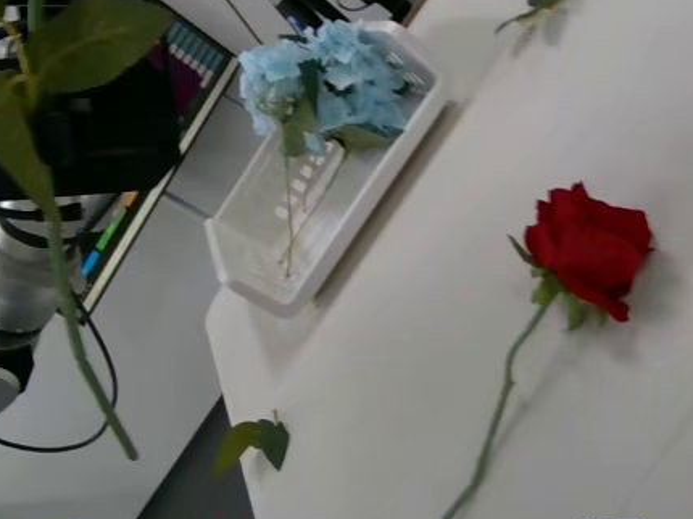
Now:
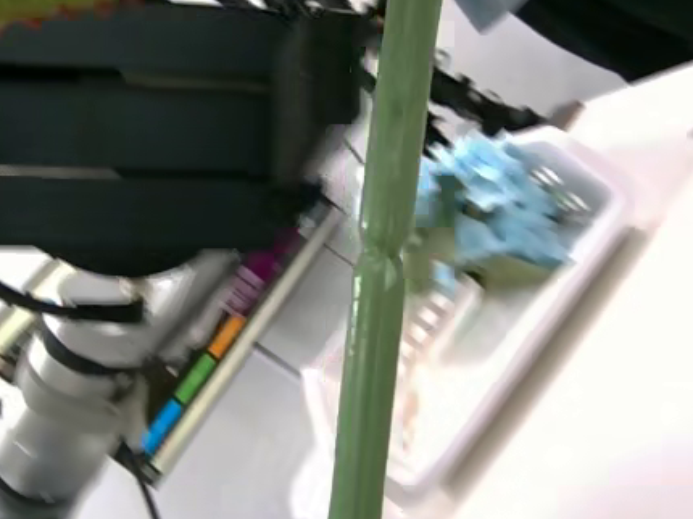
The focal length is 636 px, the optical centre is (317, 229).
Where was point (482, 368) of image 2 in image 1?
[344, 213]
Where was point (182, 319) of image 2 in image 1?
[105, 207]
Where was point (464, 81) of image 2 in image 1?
out of view
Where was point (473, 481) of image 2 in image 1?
[333, 297]
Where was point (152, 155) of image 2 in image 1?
[88, 148]
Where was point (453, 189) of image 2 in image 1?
[315, 70]
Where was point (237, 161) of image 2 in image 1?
[136, 147]
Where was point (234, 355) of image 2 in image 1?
[145, 204]
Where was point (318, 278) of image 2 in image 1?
[219, 125]
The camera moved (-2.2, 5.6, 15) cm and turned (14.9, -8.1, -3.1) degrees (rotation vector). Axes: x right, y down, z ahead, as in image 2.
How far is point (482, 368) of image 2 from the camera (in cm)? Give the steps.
Same point in image 1: (344, 213)
Lens distortion: small
Without the rotation = (344, 213) rotated by (-14.9, 8.1, 3.1) degrees = (434, 387)
Disparity in x = 434 - 482 = -48 px
Pixels from centre = 434 - 317 = 117 px
Depth = (focal length * move right - pixels from centre * move ahead) / disparity = (636 * (-2.2) - 117 * 15) / (-48) = (-1399.2 - 1755) / (-48) = -3154.2 / (-48) = 65.7 cm
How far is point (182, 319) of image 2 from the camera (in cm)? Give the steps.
Same point in image 1: (105, 207)
Lens distortion: small
Without the rotation = (105, 207) rotated by (-14.9, 8.1, 3.1) degrees = (195, 364)
Disparity in y = 364 - 319 = 45 px
Pixels from centre = 364 - 229 = 135 px
Depth = (focal length * move down - pixels from centre * move ahead) / disparity = (636 * 5.6 - 135 * 15) / 45 = (3561.6 - 2025) / 45 = 1536.6 / 45 = 34.1 cm
